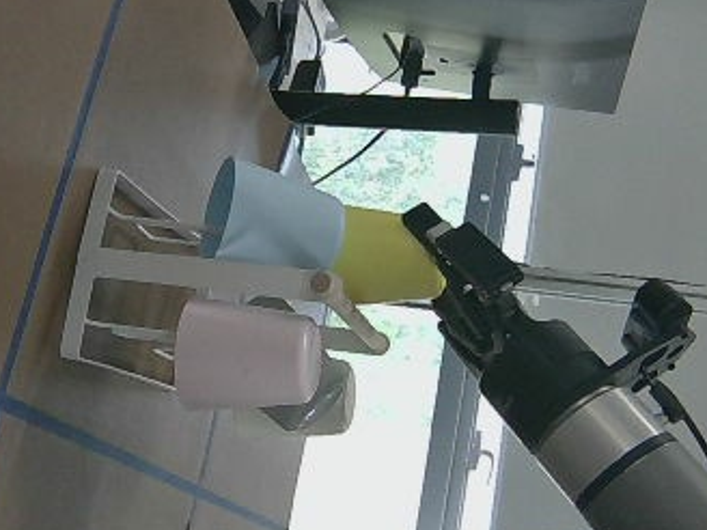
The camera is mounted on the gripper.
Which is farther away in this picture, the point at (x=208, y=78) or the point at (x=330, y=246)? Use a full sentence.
Between the point at (x=208, y=78) and the point at (x=330, y=246), the one lying at greater depth is the point at (x=208, y=78).

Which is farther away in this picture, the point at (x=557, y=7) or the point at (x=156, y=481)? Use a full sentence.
Between the point at (x=557, y=7) and the point at (x=156, y=481), the one lying at greater depth is the point at (x=557, y=7).

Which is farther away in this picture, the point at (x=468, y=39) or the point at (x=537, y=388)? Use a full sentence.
Between the point at (x=468, y=39) and the point at (x=537, y=388), the one lying at greater depth is the point at (x=468, y=39).

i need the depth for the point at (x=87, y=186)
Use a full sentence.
The z-distance from the camera to the point at (x=87, y=186) is 65.4 cm.

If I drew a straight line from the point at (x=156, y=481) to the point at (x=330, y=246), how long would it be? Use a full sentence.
The distance of the point at (x=156, y=481) from the point at (x=330, y=246) is about 30.0 cm.

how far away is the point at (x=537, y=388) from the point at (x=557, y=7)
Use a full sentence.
The distance separating the point at (x=557, y=7) and the point at (x=537, y=388) is roughly 47.5 cm.

